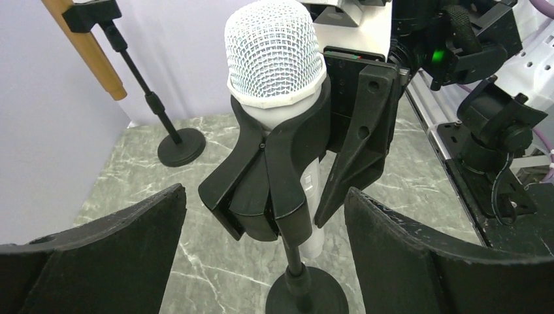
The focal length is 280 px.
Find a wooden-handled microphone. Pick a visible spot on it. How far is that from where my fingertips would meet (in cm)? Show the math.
Where the fingertips would meet: pixel (264, 192), depth ≈ 14.9 cm
Wooden-handled microphone: pixel (83, 40), depth ≈ 41.1 cm
Forward = object depth - fingertip depth = 41.1 - 14.9 = 26.2 cm
Right of the fingertips ≈ -27.8 cm
Down from the fingertips ≈ -19.1 cm
Straight-line distance = sqrt(forward^2 + right^2 + down^2) = sqrt(26.2^2 + (-27.8)^2 + (-19.1)^2) = 42.7 cm
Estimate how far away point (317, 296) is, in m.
0.373
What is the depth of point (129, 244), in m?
0.090
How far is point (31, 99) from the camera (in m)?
0.507
